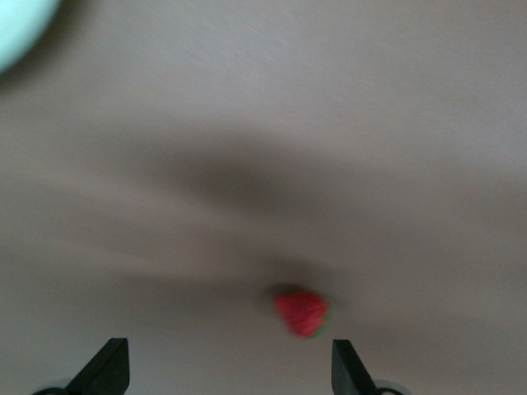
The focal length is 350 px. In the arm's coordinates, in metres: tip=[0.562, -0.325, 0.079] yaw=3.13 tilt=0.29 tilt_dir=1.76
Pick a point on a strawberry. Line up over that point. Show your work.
Strawberry: pixel (302, 308)
Spot straight below the gripper: (230, 266)
Gap right in the image: about 0.048 m
Gap up in the image: about -0.031 m
Image right, in the arm's axes = (cos(yaw), sin(yaw)) = (cos(3.13), sin(3.13)) = (-1.000, 0.012)
Image up, in the arm's axes = (-sin(yaw), cos(yaw)) = (-0.012, -1.000)
Move = gap right * image right + gap up * image up = 0.048 * (-1.000, 0.012) + (-0.031) * (-0.012, -1.000) = (-0.048, 0.032) m
New position = tip + move = (0.562, -0.325) + (-0.048, 0.032) = (0.514, -0.293) m
Distance to move = sqrt((-0.048)^2 + 0.032^2) = 0.058 m
Already lined up (within 0.02 m)? 0.058 >= 0.02, so no
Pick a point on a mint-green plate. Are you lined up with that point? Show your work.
Mint-green plate: pixel (4, 28)
Spot straight below the gripper: (230, 266)
Gap right in the image: about -0.105 m
Gap up in the image: about 0.145 m
Image right, in the arm's axes = (cos(yaw), sin(yaw)) = (cos(3.13), sin(3.13)) = (-1.000, 0.012)
Image up, in the arm's axes = (-sin(yaw), cos(yaw)) = (-0.012, -1.000)
Move = gap right * image right + gap up * image up = -0.105 * (-1.000, 0.012) + 0.145 * (-0.012, -1.000) = (0.103, -0.146) m
New position = tip + move = (0.562, -0.325) + (0.103, -0.146) = (0.665, -0.471) m
Distance to move = sqrt(0.103^2 + (-0.146)^2) = 0.179 m
Lined up (within 0.02 m)? 0.179 >= 0.02, so no
